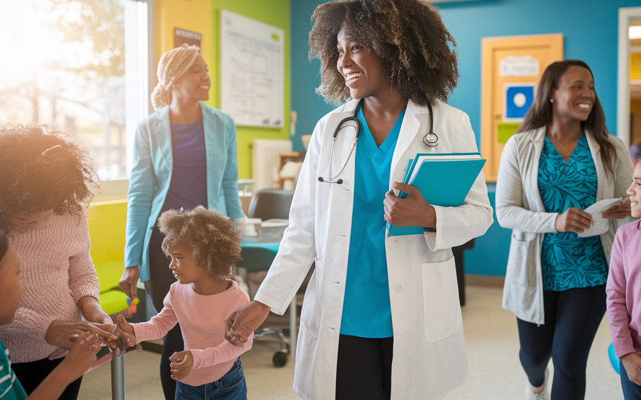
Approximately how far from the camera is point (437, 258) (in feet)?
4.40

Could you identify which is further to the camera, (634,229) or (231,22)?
(231,22)

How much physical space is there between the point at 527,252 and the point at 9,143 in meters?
1.71

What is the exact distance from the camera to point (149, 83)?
13.6 feet

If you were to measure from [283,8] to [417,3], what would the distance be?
4496mm

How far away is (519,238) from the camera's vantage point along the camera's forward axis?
2.13 metres

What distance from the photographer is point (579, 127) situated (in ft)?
7.02

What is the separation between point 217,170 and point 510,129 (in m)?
3.44

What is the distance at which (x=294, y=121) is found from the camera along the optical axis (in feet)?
19.0

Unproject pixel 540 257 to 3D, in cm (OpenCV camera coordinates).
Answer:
(80, 21, 204)

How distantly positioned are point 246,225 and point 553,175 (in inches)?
61.9

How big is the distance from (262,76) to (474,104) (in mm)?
1984

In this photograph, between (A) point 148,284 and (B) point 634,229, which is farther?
(A) point 148,284

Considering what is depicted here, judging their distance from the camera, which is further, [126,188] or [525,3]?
[525,3]

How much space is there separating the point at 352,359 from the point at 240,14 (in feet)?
13.8

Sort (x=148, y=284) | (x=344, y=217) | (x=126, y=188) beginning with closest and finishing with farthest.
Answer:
1. (x=344, y=217)
2. (x=148, y=284)
3. (x=126, y=188)

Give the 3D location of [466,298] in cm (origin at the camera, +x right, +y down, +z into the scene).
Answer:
(122, 83, 474)

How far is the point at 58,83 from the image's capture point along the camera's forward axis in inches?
142

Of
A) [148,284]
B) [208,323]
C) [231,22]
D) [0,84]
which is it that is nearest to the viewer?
[208,323]

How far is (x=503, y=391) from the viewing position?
9.52 ft

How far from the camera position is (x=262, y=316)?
1.38 meters

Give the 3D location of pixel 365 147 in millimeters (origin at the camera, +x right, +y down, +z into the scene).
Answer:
(111, -130, 1388)

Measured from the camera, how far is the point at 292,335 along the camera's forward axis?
10.8ft
